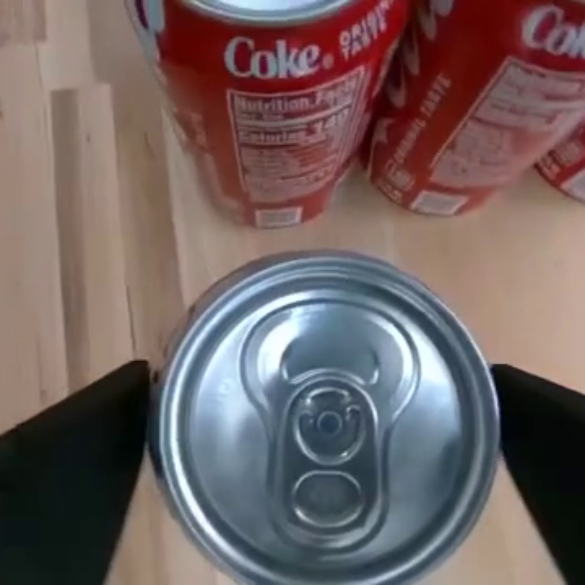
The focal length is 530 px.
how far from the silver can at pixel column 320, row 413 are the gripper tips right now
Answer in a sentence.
The Euclidean distance from the gripper fingertips to the silver can at pixel column 320, row 413 is 0.015 m.
